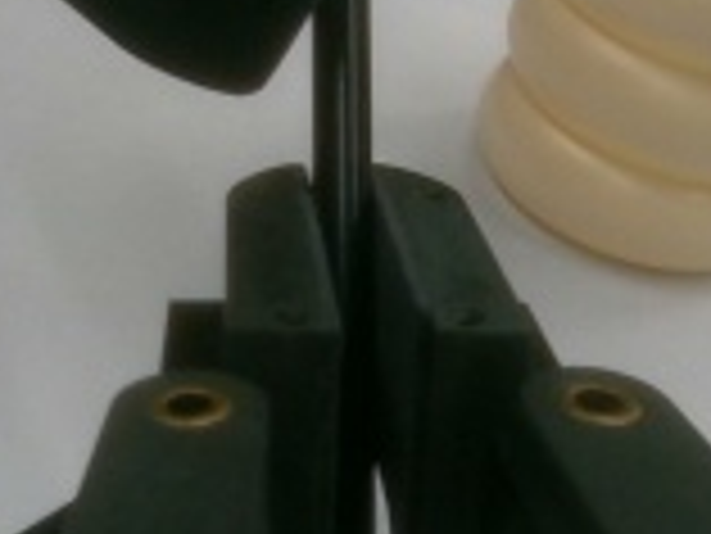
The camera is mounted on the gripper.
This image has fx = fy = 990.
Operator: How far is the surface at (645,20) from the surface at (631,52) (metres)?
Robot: 0.011 m
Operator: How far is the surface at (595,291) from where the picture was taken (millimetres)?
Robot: 290 mm
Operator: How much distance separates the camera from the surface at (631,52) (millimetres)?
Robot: 263 mm
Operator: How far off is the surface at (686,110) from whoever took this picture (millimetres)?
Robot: 264 mm
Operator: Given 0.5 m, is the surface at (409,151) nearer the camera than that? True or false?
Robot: True
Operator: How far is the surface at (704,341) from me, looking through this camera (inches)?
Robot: 11.2 in
